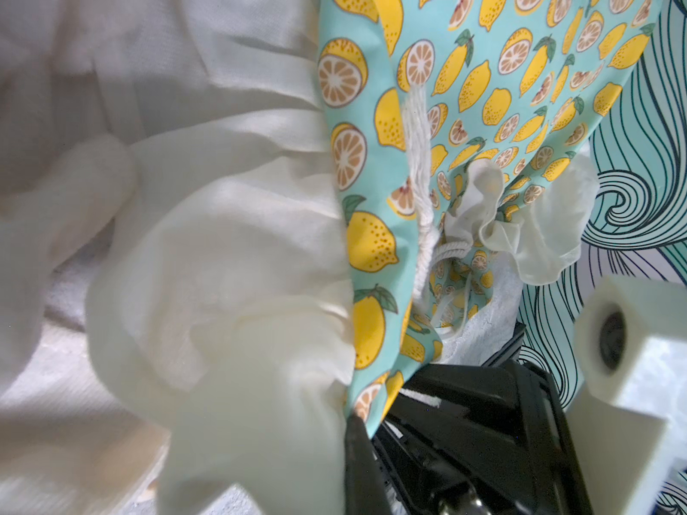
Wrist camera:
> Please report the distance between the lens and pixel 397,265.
Roughly 0.103 m from the viewpoint.
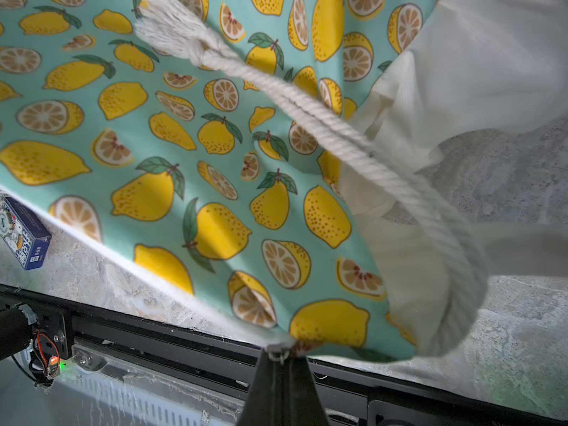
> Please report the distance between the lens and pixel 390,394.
Roughly 0.202 m from the viewpoint.
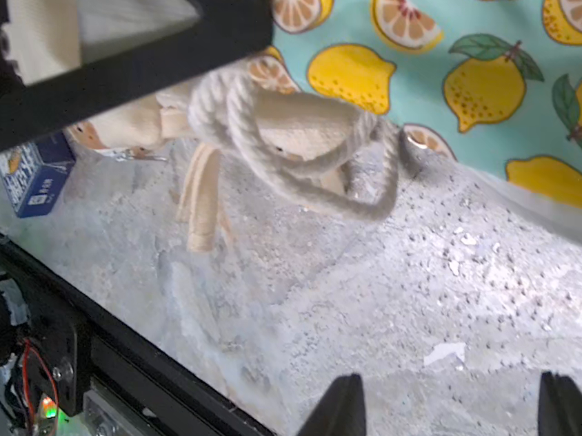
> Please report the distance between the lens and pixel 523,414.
Roughly 0.168 m from the viewpoint.
